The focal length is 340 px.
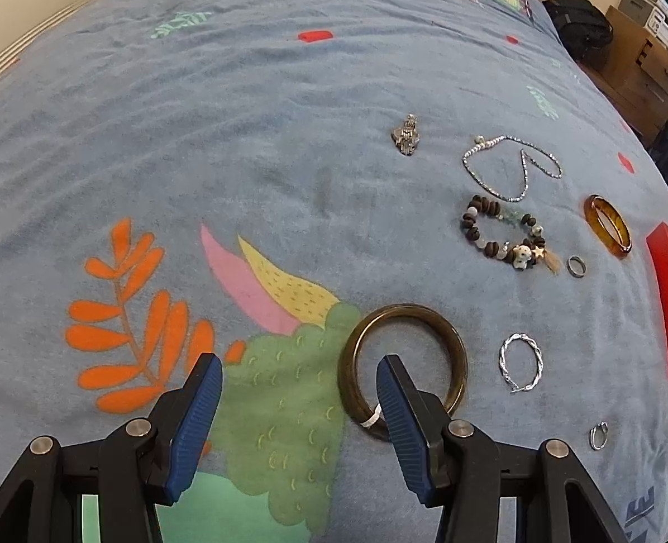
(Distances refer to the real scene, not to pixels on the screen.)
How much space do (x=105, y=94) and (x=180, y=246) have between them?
20.4 centimetres

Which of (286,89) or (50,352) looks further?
(286,89)

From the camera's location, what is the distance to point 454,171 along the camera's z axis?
262mm

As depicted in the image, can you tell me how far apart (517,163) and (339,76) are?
19.2cm

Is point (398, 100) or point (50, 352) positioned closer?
point (50, 352)

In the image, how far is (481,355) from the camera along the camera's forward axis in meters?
0.195

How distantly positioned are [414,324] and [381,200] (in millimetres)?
88

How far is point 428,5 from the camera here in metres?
0.555

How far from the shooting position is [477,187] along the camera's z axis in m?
0.257

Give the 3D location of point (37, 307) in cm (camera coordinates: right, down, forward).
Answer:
(-17.8, 2.2, 15.1)

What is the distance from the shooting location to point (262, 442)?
15.0 centimetres

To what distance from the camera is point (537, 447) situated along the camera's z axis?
17.0cm

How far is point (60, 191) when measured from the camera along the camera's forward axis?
0.613ft

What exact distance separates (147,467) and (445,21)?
0.735 m

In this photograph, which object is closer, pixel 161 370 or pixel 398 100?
pixel 161 370

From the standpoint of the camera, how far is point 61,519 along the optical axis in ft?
0.134

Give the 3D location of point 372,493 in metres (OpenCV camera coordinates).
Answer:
(0.022, 0.110, 0.146)
